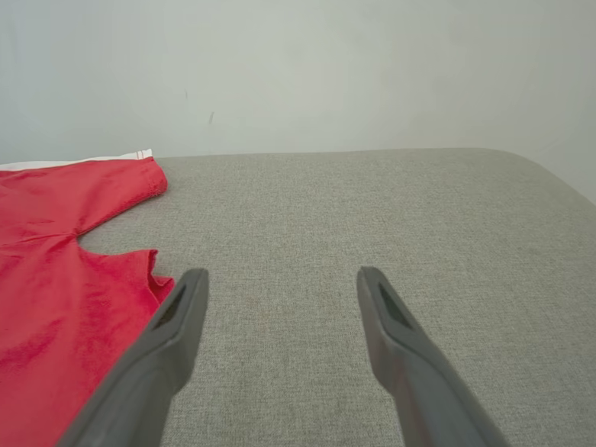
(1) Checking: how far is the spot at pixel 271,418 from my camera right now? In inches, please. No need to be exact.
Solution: The spot at pixel 271,418 sits about 7 in away.
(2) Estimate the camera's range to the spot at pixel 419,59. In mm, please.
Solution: About 549 mm.
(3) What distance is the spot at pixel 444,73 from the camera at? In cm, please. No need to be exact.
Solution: Looks like 56 cm.
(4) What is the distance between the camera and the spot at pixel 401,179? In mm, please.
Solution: The depth is 383 mm.
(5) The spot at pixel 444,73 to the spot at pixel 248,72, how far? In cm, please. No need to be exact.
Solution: It comes to 29 cm.
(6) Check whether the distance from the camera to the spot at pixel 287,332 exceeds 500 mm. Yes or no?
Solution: no
